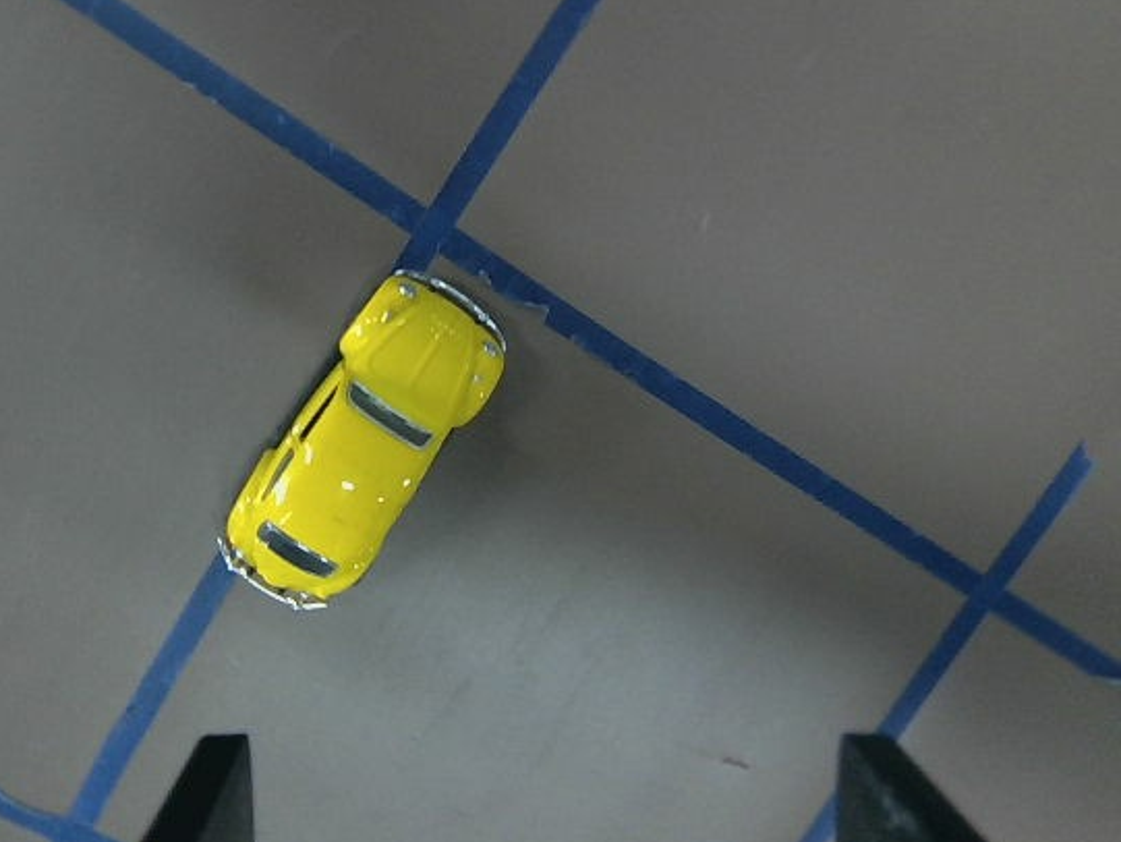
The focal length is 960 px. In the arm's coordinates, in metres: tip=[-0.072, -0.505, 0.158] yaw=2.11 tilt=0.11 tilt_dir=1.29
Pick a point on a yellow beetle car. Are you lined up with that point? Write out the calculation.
Yellow beetle car: pixel (419, 368)
Spot straight below the gripper: (464, 495)
Gap right in the picture: about -0.015 m
Gap up in the picture: about 0.049 m
Picture right, in the arm's axes = (cos(yaw), sin(yaw)) = (cos(2.11), sin(2.11)) = (-0.513, 0.858)
Picture up, in the arm's axes = (-sin(yaw), cos(yaw)) = (-0.858, -0.513)
Move = gap right * picture right + gap up * picture up = -0.015 * (-0.513, 0.858) + 0.049 * (-0.858, -0.513) = (-0.034, -0.038) m
Goal = tip + move = (-0.072, -0.505) + (-0.034, -0.038) = (-0.106, -0.543) m
Length of the move = sqrt((-0.034)^2 + (-0.038)^2) = 0.051 m
Lined up (within 0.02 m)? 0.051 >= 0.02, so no
